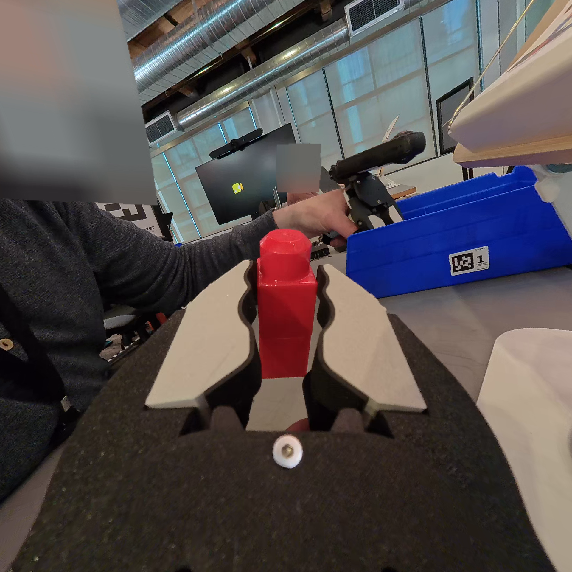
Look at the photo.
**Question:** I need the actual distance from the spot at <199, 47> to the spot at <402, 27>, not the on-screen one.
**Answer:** roughly 3148 mm

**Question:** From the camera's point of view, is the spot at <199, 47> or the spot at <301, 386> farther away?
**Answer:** the spot at <199, 47>

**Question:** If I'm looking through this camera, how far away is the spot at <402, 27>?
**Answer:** roughly 3635 mm

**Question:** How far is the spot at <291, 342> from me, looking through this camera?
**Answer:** roughly 140 mm

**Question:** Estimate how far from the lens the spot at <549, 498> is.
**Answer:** roughly 112 mm

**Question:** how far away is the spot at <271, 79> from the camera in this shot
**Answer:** roughly 3817 mm

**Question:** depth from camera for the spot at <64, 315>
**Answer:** roughly 304 mm

